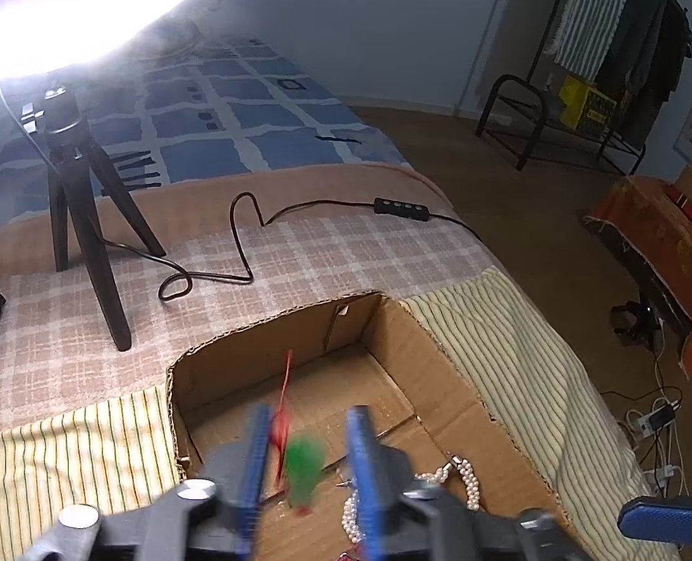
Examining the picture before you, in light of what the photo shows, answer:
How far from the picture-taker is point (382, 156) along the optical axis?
622mm

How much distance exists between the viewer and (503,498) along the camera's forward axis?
0.224m

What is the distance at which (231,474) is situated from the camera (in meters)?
0.079

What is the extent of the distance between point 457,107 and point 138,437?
2.179 metres

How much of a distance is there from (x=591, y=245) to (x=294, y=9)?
58.73 inches

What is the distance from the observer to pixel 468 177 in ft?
4.719

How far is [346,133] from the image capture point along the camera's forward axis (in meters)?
0.671

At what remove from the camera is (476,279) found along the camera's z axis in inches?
16.28

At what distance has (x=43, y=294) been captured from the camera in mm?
284

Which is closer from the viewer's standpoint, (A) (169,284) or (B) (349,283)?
(A) (169,284)

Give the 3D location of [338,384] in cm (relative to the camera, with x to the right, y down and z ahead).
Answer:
(-0.5, 7.8, 28.6)

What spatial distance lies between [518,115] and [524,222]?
3.978 ft

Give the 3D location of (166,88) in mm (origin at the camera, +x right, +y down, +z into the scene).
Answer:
(-378, -434, 718)

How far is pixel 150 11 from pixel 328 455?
0.305 metres

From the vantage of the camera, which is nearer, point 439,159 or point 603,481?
point 603,481

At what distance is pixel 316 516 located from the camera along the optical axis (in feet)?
0.701

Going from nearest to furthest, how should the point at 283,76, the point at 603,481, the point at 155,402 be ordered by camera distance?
the point at 155,402
the point at 603,481
the point at 283,76

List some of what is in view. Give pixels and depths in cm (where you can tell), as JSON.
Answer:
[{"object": "pearl necklace", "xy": [467, 481]}, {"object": "red cord", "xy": [280, 430]}, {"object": "shallow cardboard box", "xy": [439, 354], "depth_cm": 25.7}, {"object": "black tripod", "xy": [85, 216], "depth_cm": 22.8}]
